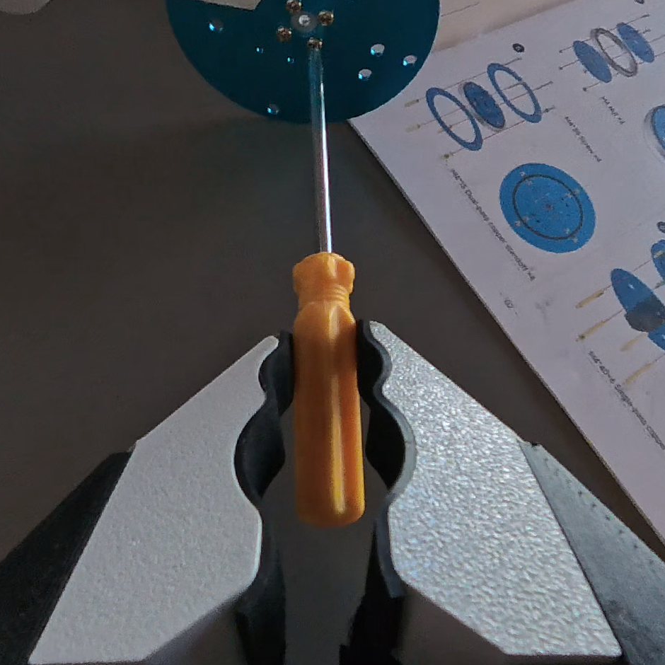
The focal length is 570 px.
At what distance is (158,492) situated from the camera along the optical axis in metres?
0.084

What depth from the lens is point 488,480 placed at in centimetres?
8.6

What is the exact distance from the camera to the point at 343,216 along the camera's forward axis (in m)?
0.205

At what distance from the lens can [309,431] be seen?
131 millimetres

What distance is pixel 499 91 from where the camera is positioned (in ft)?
0.796

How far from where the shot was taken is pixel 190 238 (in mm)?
189

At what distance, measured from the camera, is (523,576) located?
0.070m

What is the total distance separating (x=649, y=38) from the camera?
276 millimetres

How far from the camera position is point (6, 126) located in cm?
19.3
